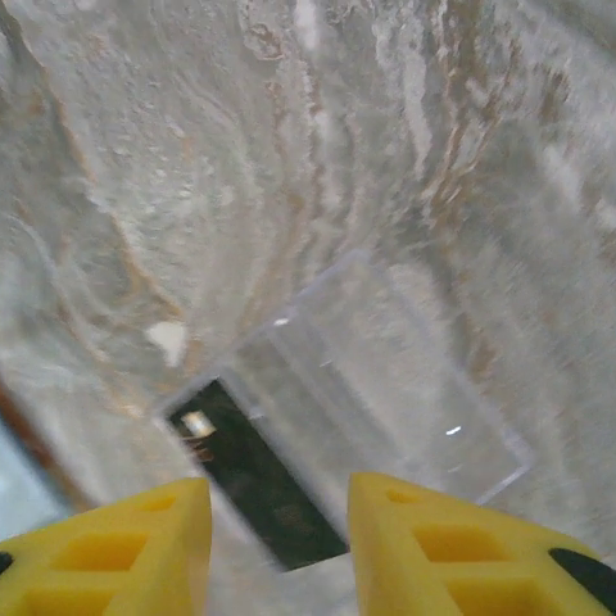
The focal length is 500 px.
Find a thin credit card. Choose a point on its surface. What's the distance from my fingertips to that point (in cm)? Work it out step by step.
Where the fingertips would meet: pixel (280, 498), depth ≈ 9.3 cm
Thin credit card: pixel (223, 439), depth ≈ 20.2 cm
Forward = object depth - fingertip depth = 20.2 - 9.3 = 10.9 cm
Right of the fingertips ≈ -2.2 cm
Down from the fingertips ≈ 1.7 cm
Total distance = sqrt(forward^2 + right^2 + down^2) = sqrt(10.9^2 + (-2.2)^2 + 1.7^2) = 11.2 cm
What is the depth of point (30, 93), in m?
0.247
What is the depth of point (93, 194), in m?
0.244
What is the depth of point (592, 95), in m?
0.266
